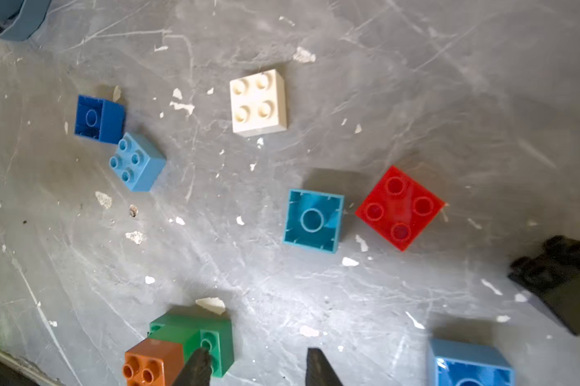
**Picture a shutter sliding down over the image from the top. Which gets covered first: the light blue brick seen at [137, 163] or the orange brick seen at [153, 359]?**
The light blue brick

**Splitting the photo down the middle, which half would be safe to throw away if the light blue brick seen at [137, 163] is needed, left or right?**
Right

**After spinning the image a full circle, would the light blue brick seen at [137, 163] lie left or right of centre?**
Left

